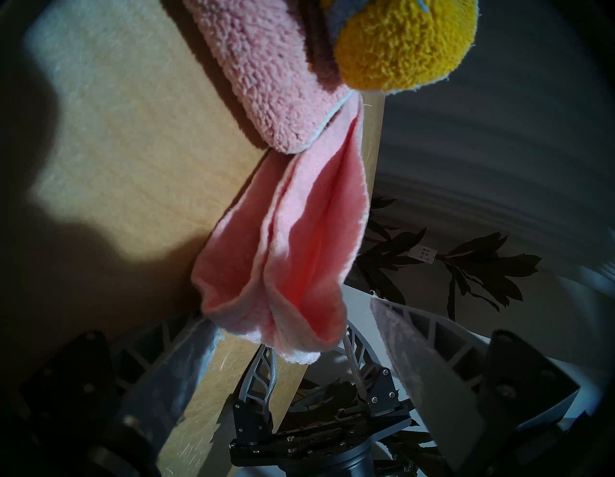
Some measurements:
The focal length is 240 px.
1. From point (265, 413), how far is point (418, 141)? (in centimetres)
104.0 cm
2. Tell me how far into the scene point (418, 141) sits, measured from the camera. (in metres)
0.910 m
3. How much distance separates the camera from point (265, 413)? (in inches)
6.7 in
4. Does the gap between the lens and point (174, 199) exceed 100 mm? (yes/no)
no
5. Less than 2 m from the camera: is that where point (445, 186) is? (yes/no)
yes
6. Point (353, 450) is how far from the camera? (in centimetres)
14.1 cm
